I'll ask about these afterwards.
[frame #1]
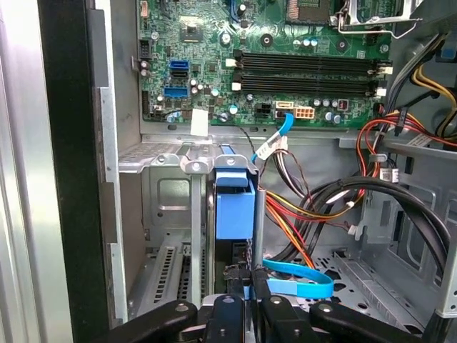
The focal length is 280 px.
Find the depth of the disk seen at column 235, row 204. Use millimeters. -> I'd estimate 155 mm.
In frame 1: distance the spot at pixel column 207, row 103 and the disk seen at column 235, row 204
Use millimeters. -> 152 mm or so.
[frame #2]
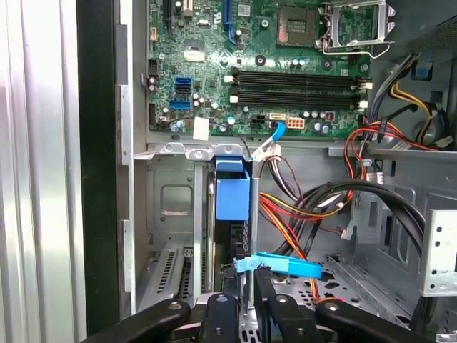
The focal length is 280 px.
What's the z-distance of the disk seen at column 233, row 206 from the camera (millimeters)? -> Estimated at 179 mm.
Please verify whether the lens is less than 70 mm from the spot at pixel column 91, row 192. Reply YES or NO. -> NO.
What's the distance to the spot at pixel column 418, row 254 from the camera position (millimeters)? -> Depth: 217 mm.
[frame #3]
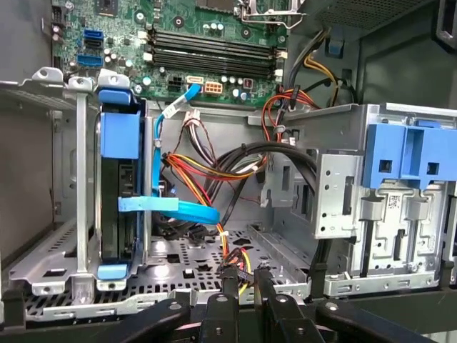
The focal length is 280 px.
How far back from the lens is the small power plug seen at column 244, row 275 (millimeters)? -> 180 mm.
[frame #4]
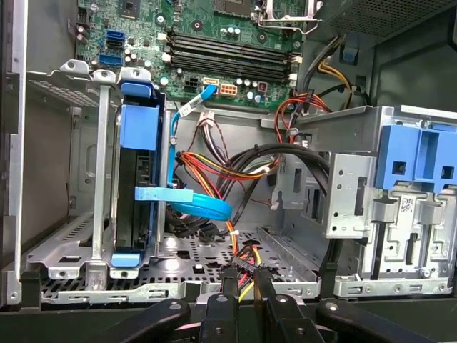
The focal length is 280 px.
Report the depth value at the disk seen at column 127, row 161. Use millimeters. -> Depth: 177 mm.
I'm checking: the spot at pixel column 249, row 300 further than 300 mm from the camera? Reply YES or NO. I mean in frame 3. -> NO.
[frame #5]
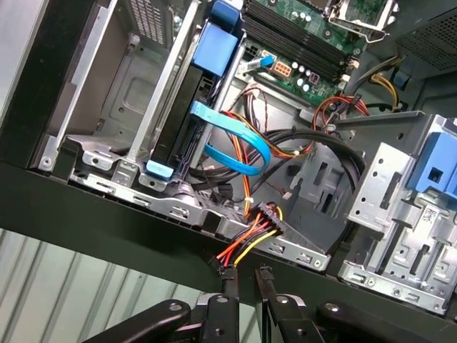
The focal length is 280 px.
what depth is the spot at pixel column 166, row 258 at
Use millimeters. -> Looks like 171 mm.
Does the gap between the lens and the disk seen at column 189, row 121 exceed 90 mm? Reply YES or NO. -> YES.
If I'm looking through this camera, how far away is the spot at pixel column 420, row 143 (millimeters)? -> Maybe 211 mm.
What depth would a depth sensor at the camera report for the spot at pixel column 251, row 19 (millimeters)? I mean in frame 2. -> I'd say 304 mm.
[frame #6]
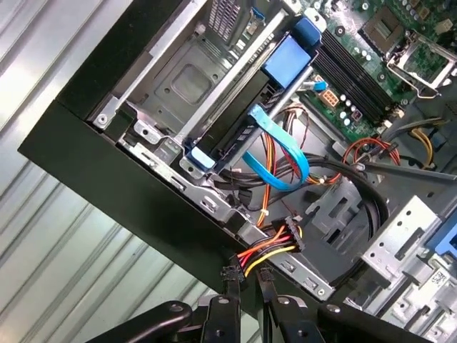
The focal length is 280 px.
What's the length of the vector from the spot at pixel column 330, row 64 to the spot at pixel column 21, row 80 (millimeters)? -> It comes to 342 mm.
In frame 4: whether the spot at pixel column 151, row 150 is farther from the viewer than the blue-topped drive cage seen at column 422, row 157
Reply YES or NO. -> NO.
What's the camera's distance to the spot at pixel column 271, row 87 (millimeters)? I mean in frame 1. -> The depth is 274 mm.
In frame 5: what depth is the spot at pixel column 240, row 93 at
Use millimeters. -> The spot at pixel column 240, row 93 sits about 330 mm away.
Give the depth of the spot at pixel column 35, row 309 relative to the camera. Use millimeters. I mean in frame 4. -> Somewhere near 157 mm.
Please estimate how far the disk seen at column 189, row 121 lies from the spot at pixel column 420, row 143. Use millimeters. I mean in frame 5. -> 173 mm
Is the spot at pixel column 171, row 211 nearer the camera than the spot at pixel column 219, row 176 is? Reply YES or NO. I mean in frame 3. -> YES.
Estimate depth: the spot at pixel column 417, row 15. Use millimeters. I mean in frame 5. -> It's roughly 287 mm from the lens.
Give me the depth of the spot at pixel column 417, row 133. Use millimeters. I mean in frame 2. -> About 340 mm from the camera.
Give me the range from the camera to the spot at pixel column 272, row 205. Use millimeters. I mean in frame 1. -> Close to 256 mm.
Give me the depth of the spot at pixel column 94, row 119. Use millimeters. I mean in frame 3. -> I'd say 172 mm.
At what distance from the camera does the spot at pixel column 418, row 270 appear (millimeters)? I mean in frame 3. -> The spot at pixel column 418, row 270 sits about 228 mm away.
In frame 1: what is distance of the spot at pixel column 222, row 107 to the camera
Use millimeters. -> I'd say 280 mm.
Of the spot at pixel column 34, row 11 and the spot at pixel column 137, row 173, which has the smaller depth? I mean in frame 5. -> That would be the spot at pixel column 137, row 173.
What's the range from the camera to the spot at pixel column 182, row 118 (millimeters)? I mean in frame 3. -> 327 mm or so.
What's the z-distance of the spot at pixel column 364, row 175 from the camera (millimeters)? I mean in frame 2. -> Its depth is about 306 mm.
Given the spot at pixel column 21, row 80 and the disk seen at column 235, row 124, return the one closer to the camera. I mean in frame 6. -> That's the disk seen at column 235, row 124.
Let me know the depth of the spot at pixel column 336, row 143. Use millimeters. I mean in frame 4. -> Looks like 256 mm.
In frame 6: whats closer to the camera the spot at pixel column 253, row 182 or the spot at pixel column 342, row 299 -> The spot at pixel column 342, row 299 is closer to the camera.
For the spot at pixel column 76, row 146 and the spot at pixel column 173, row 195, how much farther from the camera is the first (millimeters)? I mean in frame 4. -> Something like 135 mm.
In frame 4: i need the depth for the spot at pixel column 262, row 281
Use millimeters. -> 143 mm, roughly.
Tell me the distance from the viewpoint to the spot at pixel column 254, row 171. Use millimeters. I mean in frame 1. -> Its depth is about 157 mm.
